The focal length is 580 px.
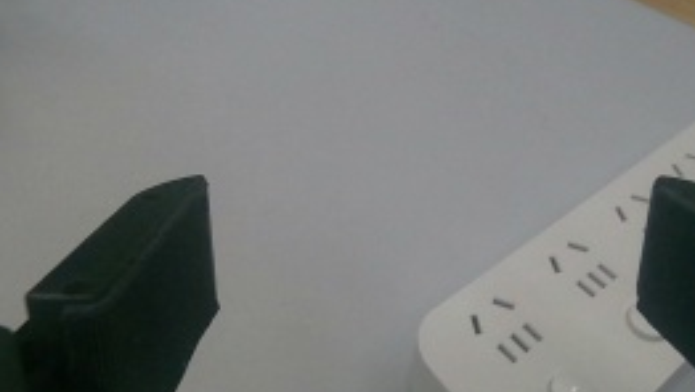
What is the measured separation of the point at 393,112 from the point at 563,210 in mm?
108

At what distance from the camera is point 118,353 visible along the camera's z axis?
0.07 meters

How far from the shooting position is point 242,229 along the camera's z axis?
0.27 meters

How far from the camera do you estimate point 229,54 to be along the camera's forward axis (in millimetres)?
369

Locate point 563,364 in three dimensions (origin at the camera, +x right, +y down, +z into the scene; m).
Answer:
(0.071, 0.055, 0.190)

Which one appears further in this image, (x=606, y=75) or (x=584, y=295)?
(x=606, y=75)

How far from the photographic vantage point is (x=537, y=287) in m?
0.21

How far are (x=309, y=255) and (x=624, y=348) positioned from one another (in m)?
0.13

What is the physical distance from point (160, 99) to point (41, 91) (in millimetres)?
74

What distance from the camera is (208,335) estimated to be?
23.5 cm

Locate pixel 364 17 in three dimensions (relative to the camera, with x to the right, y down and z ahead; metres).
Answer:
(0.012, -0.125, 0.397)

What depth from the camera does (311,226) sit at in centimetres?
27.2

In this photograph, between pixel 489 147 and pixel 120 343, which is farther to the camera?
pixel 489 147

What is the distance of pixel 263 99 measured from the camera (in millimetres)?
336

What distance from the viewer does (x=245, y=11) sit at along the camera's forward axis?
0.40m

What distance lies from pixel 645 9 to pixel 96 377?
438mm

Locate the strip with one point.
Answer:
(611, 303)

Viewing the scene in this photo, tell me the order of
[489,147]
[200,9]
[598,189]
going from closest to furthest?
[598,189]
[489,147]
[200,9]
